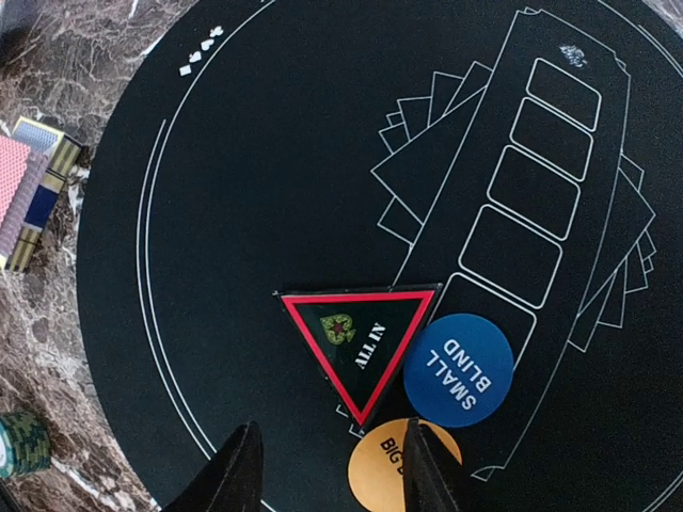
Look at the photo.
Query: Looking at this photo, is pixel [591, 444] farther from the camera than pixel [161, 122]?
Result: No
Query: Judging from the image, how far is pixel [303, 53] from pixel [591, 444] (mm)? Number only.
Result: 253
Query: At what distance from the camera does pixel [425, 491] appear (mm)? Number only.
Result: 72
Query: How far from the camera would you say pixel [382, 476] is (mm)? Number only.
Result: 136
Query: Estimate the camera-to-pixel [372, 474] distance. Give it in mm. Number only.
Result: 137
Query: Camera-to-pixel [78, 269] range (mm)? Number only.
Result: 169
